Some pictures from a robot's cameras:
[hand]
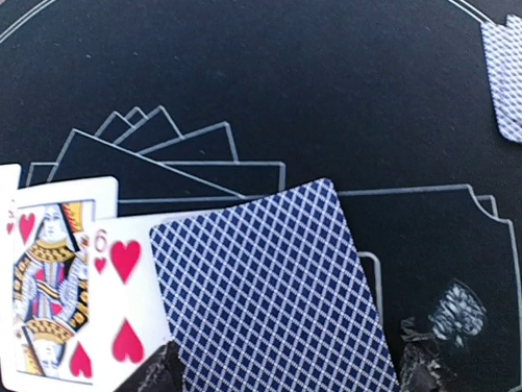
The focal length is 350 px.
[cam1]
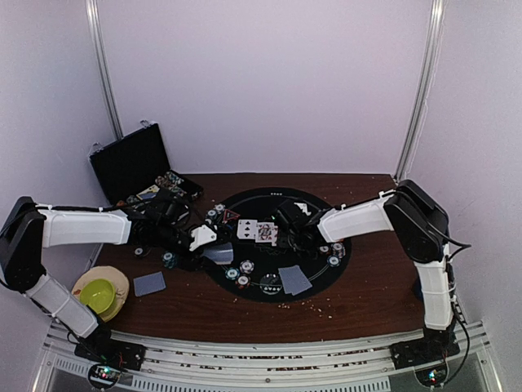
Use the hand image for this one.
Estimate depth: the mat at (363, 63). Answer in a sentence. The mat at (363, 63) sits 12.6 centimetres from the camera.
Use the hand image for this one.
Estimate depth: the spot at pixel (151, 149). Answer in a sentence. The distance from the camera to the spot at pixel (151, 149) is 12.7 centimetres.
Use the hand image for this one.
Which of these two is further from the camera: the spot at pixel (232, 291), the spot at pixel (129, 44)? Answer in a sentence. Between the spot at pixel (129, 44) and the spot at pixel (232, 291), the one that lies farther from the camera is the spot at pixel (129, 44).
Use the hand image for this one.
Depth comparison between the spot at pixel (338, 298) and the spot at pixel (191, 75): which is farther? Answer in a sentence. Out of the spot at pixel (338, 298) and the spot at pixel (191, 75), the one further from the camera is the spot at pixel (191, 75).
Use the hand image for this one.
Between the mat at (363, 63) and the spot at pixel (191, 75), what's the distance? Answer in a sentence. The distance of the mat at (363, 63) from the spot at pixel (191, 75) is about 6.8 centimetres.
